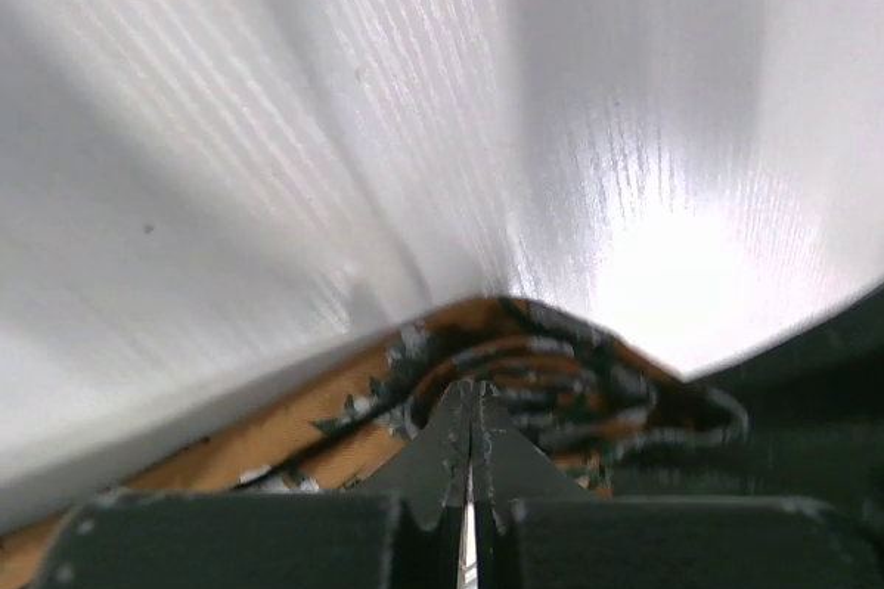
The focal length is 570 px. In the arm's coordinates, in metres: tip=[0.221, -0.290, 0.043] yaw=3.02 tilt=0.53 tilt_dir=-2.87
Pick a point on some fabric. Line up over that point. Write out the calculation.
Fabric: at (595, 405)
Spot straight below the gripper: (424, 327)
Offset right in the picture ≈ 0.034 m
Offset up in the picture ≈ -0.012 m
Picture right, in the arm's axes = (cos(yaw), sin(yaw)) = (cos(3.02), sin(3.02)) = (-0.993, 0.121)
Picture up, in the arm's axes = (-sin(yaw), cos(yaw)) = (-0.121, -0.993)
Move = offset right * picture right + offset up * picture up = 0.034 * (-0.993, 0.121) + (-0.012) * (-0.121, -0.993) = (-0.032, 0.016) m
Target = tip + move = (0.221, -0.290) + (-0.032, 0.016) = (0.189, -0.274) m
Length of the move = sqrt((-0.032)^2 + 0.016^2) = 0.036 m
Lined up already (within 0.02 m)? 0.036 >= 0.02, so no
